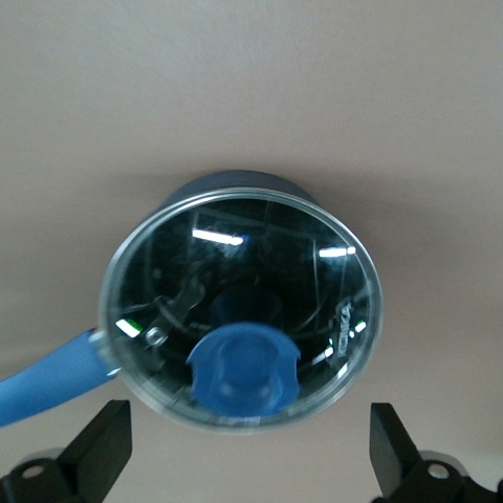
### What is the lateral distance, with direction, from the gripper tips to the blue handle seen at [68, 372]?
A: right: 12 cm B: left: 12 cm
B

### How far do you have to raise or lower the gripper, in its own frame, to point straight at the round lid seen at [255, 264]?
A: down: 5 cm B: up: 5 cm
B

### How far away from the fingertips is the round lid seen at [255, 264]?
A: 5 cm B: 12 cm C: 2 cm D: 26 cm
B

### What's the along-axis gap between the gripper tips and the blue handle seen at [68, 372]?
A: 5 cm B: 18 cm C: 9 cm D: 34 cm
C

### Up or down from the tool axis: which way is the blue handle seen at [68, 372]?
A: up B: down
B

